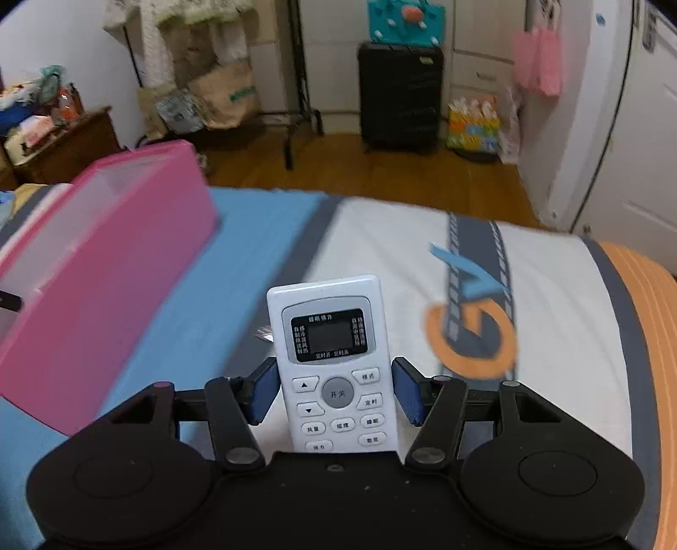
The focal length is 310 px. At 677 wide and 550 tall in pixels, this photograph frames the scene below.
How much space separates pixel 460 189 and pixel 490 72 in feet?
2.302

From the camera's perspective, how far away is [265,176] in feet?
4.223

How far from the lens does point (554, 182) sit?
89.4 cm

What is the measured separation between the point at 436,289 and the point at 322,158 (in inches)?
49.46

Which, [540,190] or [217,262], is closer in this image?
[217,262]

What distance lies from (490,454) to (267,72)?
5.986 feet

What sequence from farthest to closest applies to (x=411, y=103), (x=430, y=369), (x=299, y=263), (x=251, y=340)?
(x=411, y=103), (x=299, y=263), (x=251, y=340), (x=430, y=369)

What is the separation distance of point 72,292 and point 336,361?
183 mm

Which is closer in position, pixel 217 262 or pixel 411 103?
pixel 217 262

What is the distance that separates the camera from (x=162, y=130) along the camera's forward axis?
134.2 cm

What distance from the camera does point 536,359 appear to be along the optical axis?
0.221 m

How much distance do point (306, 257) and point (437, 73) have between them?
4.014ft

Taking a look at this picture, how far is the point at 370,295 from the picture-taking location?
12.6cm

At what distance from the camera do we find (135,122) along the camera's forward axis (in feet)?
4.401

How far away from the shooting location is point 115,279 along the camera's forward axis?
0.649 feet

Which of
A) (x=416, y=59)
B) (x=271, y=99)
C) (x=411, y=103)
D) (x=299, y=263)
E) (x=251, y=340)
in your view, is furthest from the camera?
(x=271, y=99)

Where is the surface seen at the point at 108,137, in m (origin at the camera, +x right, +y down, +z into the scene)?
(-0.925, -0.648, 0.931)

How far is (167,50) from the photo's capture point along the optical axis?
860mm

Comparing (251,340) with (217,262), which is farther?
(217,262)

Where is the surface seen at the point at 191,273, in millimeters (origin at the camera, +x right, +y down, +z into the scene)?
(-153, -23, 317)

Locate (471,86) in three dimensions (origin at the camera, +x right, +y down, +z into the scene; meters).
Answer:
(0.681, -1.028, 1.194)

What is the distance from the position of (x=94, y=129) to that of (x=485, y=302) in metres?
1.397

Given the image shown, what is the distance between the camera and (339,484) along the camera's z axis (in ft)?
0.165
